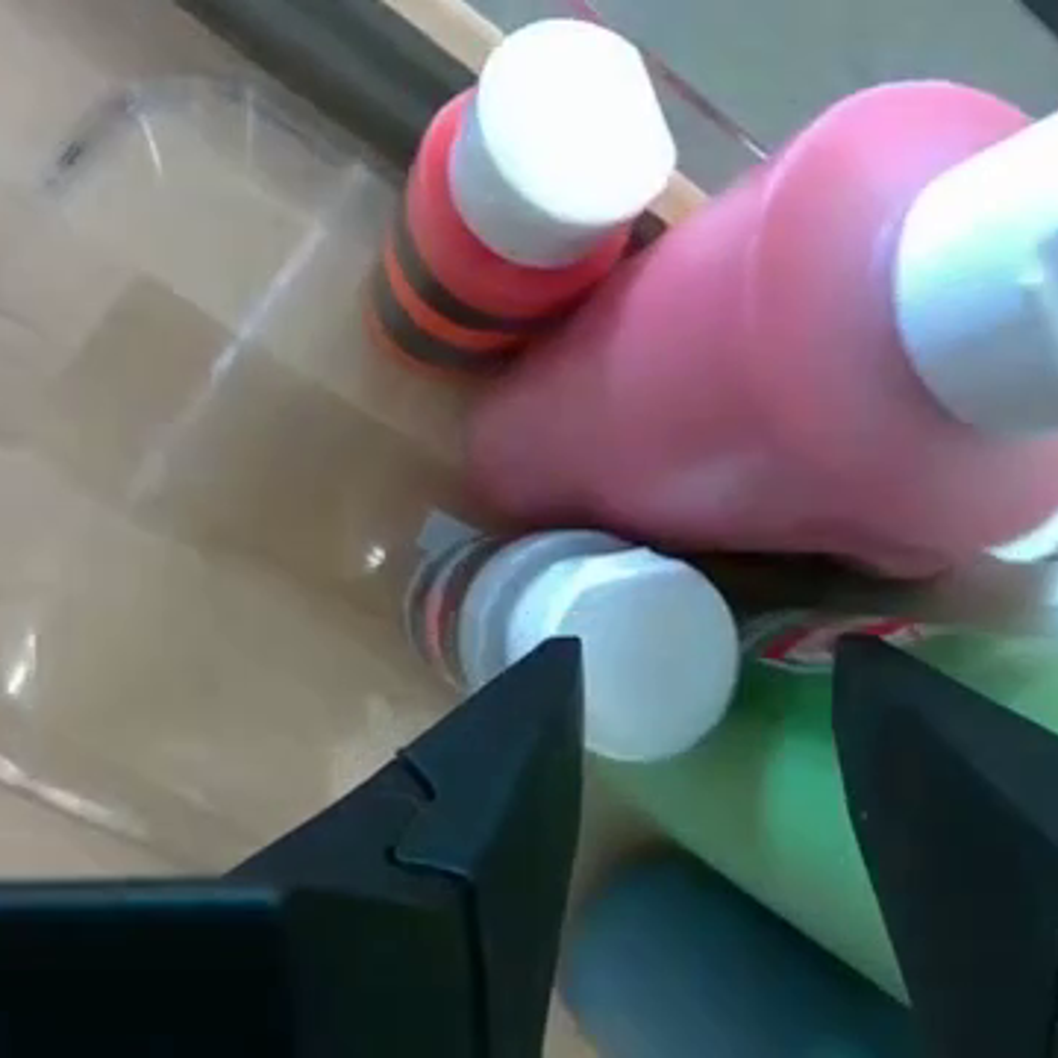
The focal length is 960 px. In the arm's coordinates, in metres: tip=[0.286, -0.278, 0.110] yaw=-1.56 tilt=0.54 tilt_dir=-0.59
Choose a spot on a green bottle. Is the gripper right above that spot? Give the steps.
Green bottle: at (792, 794)
Spot straight below the gripper: (677, 670)
Offset right in the picture: about 0.015 m
Offset up in the picture: about -0.017 m
Picture right, in the arm's axes = (cos(yaw), sin(yaw)) = (cos(-1.56), sin(-1.56)) = (0.011, -1.000)
Picture up, in the arm's axes = (-sin(yaw), cos(yaw)) = (1.000, 0.011)
Move = offset right * picture right + offset up * picture up = 0.015 * (0.011, -1.000) + (-0.017) * (1.000, 0.011) = (-0.017, -0.015) m
Target = tip + move = (0.286, -0.278) + (-0.017, -0.015) = (0.269, -0.293) m
Distance to move = sqrt((-0.017)^2 + (-0.015)^2) = 0.023 m
Lined up (within 0.02 m)? 0.023 >= 0.02, so no
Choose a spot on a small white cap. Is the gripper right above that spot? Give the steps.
Small white cap: at (615, 648)
Spot straight below the gripper: (677, 670)
Offset right in the picture: about -0.009 m
Offset up in the picture: about 0.003 m
Picture right, in the arm's axes = (cos(yaw), sin(yaw)) = (cos(-1.56), sin(-1.56)) = (0.011, -1.000)
Picture up, in the arm's axes = (-sin(yaw), cos(yaw)) = (1.000, 0.011)
Move = offset right * picture right + offset up * picture up = -0.009 * (0.011, -1.000) + 0.003 * (1.000, 0.011) = (0.003, 0.009) m
Target = tip + move = (0.286, -0.278) + (0.003, 0.009) = (0.289, -0.269) m
Distance to move = sqrt(0.003^2 + 0.009^2) = 0.009 m
Lined up (within 0.02 m)? 0.009 < 0.02, so yes
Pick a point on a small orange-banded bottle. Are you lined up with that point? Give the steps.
Small orange-banded bottle: at (512, 192)
Spot straight below the gripper: (677, 670)
Offset right in the picture: about -0.023 m
Offset up in the picture: about 0.061 m
Picture right, in the arm's axes = (cos(yaw), sin(yaw)) = (cos(-1.56), sin(-1.56)) = (0.011, -1.000)
Picture up, in the arm's axes = (-sin(yaw), cos(yaw)) = (1.000, 0.011)
Move = offset right * picture right + offset up * picture up = -0.023 * (0.011, -1.000) + 0.061 * (1.000, 0.011) = (0.061, 0.024) m
Target = tip + move = (0.286, -0.278) + (0.061, 0.024) = (0.347, -0.254) m
Distance to move = sqrt(0.061^2 + 0.024^2) = 0.066 m
Lined up (within 0.02 m)? 0.066 >= 0.02, so no
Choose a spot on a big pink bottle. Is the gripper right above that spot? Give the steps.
Big pink bottle: at (792, 354)
Spot straight below the gripper: (677, 670)
Offset right in the picture: about -0.004 m
Offset up in the picture: about 0.032 m
Picture right, in the arm's axes = (cos(yaw), sin(yaw)) = (cos(-1.56), sin(-1.56)) = (0.011, -1.000)
Picture up, in the arm's axes = (-sin(yaw), cos(yaw)) = (1.000, 0.011)
Move = offset right * picture right + offset up * picture up = -0.004 * (0.011, -1.000) + 0.032 * (1.000, 0.011) = (0.032, 0.004) m
Target = tip + move = (0.286, -0.278) + (0.032, 0.004) = (0.318, -0.274) m
Distance to move = sqrt(0.032^2 + 0.004^2) = 0.032 m
Lined up (within 0.02 m)? 0.032 >= 0.02, so no
